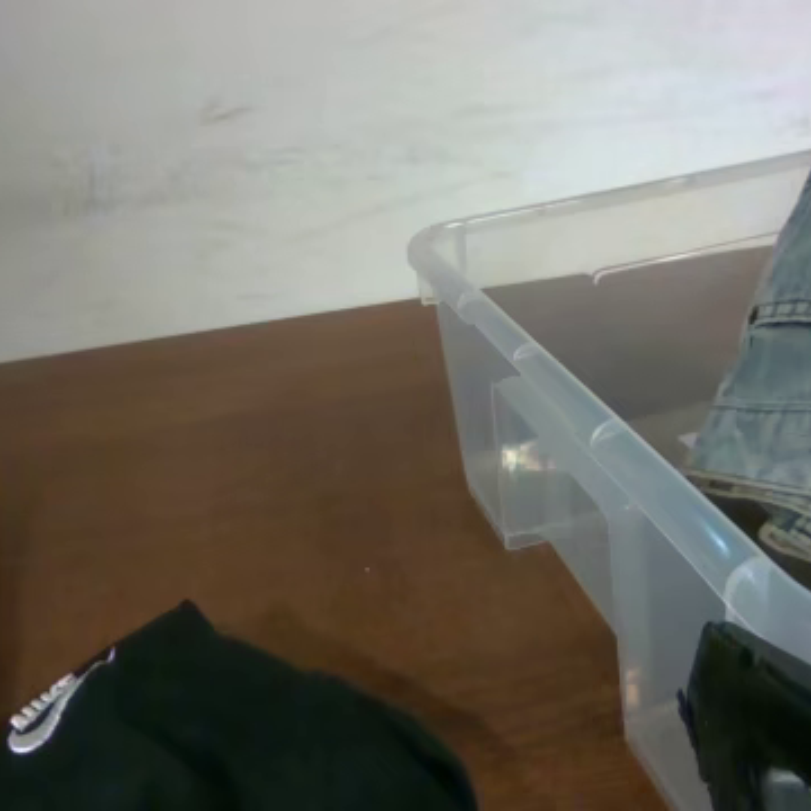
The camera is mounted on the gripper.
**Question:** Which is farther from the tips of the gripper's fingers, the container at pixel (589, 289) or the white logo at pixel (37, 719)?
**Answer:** the container

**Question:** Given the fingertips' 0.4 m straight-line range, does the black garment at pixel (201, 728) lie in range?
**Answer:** yes

